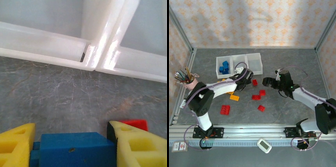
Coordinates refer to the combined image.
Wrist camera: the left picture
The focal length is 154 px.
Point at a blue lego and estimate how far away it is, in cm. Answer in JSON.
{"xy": [75, 148], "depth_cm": 7.3}
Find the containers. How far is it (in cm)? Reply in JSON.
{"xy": [106, 46], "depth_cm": 12.8}
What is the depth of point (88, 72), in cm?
17.5
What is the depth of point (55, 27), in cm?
17.4
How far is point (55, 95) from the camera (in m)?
0.160
